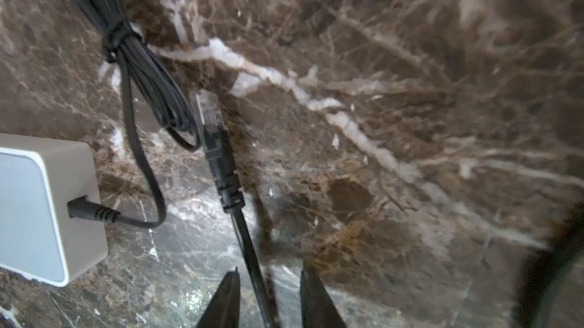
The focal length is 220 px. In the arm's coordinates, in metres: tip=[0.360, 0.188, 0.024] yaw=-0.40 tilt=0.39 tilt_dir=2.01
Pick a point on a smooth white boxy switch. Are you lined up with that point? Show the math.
Smooth white boxy switch: at (17, 177)
Where the gripper would land: (275, 265)
Offset right in the picture ≈ -0.121 m
Offset up in the picture ≈ 0.037 m
Picture right, in the arm's axes = (cos(yaw), sin(yaw)) = (cos(-0.40), sin(-0.40)) = (0.921, -0.389)
Picture up, in the arm's axes = (-sin(yaw), cos(yaw)) = (0.389, 0.921)
Move = offset right × picture right + offset up × picture up = -0.121 × (0.921, -0.389) + 0.037 × (0.389, 0.921) = (-0.097, 0.081) m
Goal = tip + move = (0.360, 0.188) + (-0.097, 0.081) = (0.263, 0.269) m
Distance to move = √((-0.097)² + 0.081²) = 0.126 m
Lined up (within 0.02 m)? 0.126 ≥ 0.02, so no
